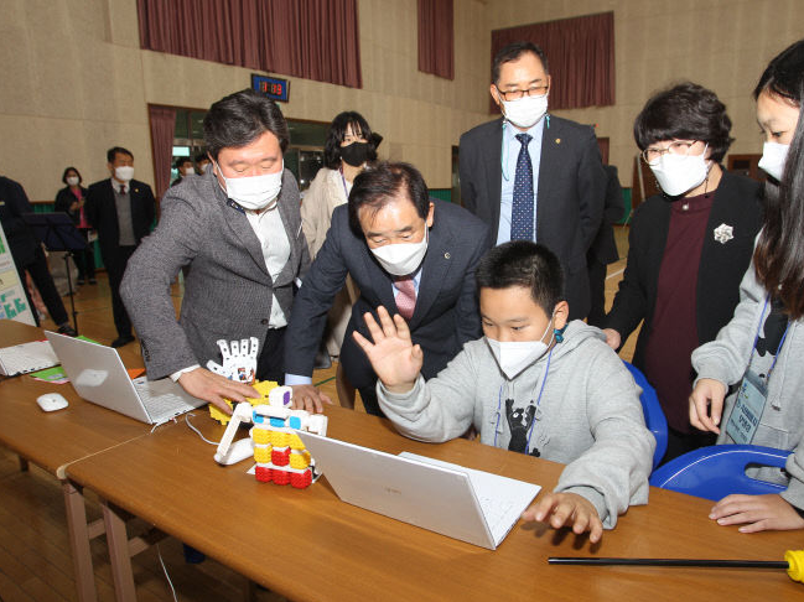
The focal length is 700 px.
The colorful lego robot located at (x=273, y=439) is roughly 0.6 feet across.
The estimated distance from the laptop keyboard located at (x=161, y=403) to the id badge card located at (x=747, y=409) is 4.4 feet.
The distance between the camera and the id badge card located at (x=747, y=409) comes out to 4.7 feet.
The longest visible dimension of the white laptop located at (x=423, y=491) is 1.2 feet.
